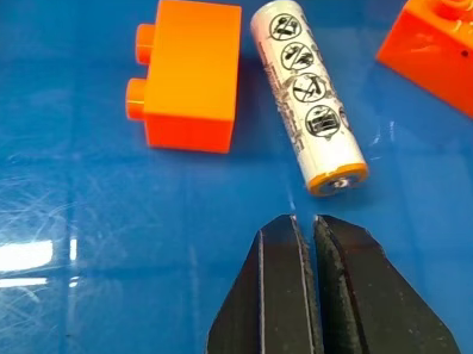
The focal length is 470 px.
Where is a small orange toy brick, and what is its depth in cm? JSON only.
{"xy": [193, 89], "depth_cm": 11.0}
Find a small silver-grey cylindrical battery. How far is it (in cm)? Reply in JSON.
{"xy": [307, 95], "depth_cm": 11.8}
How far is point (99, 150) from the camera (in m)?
0.120
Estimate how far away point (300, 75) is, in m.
0.120
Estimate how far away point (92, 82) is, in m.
0.128
